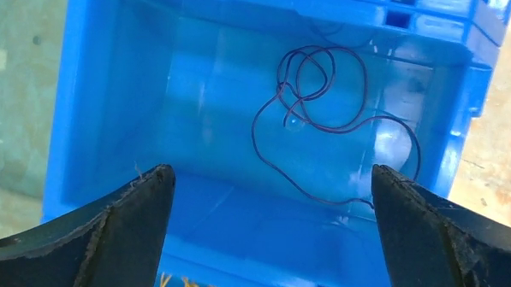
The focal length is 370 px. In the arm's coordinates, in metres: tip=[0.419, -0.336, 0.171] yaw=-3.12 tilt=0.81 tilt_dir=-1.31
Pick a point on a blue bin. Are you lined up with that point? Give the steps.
Blue bin: at (181, 35)
Where the gripper would land if it went straight down: (317, 133)
Gap right in the picture ≈ -0.111 m
Gap up in the picture ≈ 0.079 m
Picture right, in the arm's axes = (cos(yaw), sin(yaw)) = (cos(-3.12), sin(-3.12)) = (-1.000, -0.022)
Picture up, in the arm's axes = (-sin(yaw), cos(yaw)) = (0.022, -1.000)
Move = gap right * picture right + gap up * picture up = -0.111 * (-1.000, -0.022) + 0.079 * (0.022, -1.000) = (0.113, -0.077) m
New position = tip + move = (0.419, -0.336) + (0.113, -0.077) = (0.532, -0.413) m
Length of the move = sqrt(0.113^2 + (-0.077)^2) = 0.137 m
Lined up (within 0.02 m)? 0.137 >= 0.02, so no
